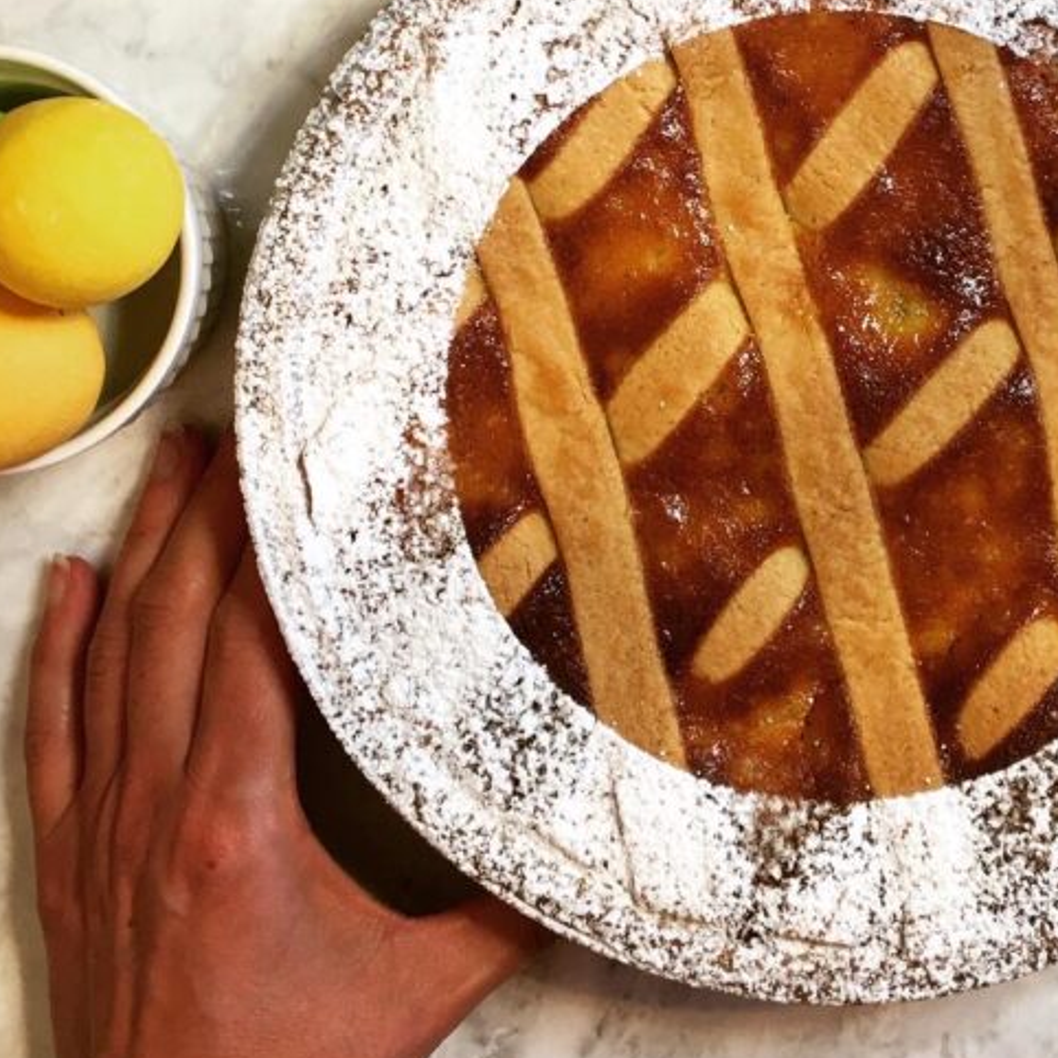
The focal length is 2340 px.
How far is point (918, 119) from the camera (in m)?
0.548
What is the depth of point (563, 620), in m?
0.543
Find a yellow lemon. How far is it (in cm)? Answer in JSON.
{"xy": [71, 203], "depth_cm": 51.9}
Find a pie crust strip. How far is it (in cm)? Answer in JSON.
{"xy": [808, 422], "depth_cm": 54.5}
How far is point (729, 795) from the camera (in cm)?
54.2
